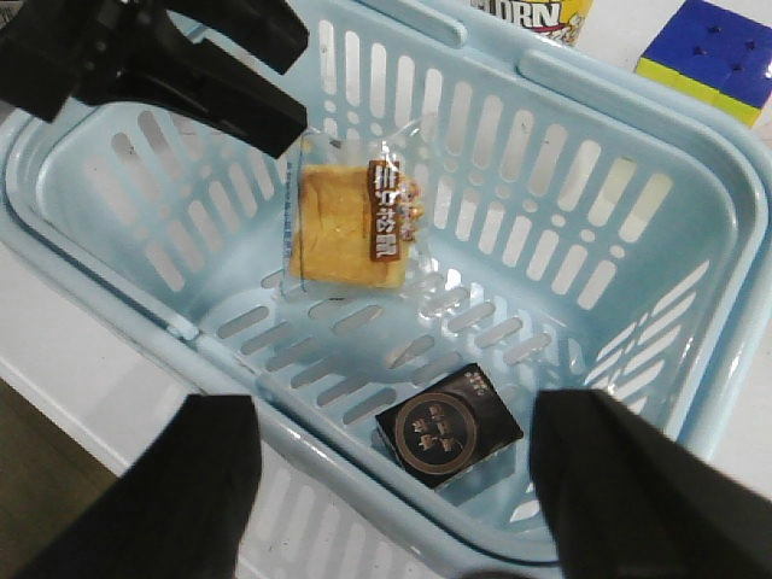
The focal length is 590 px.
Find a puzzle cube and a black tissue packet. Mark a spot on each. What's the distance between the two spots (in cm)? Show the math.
Puzzle cube: at (712, 53), depth: about 43.0 cm
Black tissue packet: at (456, 422), depth: about 35.7 cm
Difference across the image: about 31.4 cm
Depth difference = 43.0 - 35.7 = 7.3 cm
Total distance = sqrt(difference across the image^2 + depth difference^2) = sqrt(31.4^2 + 7.3^2) = 32.2 cm
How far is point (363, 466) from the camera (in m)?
0.198
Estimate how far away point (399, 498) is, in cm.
19.4
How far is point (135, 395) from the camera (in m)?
0.404
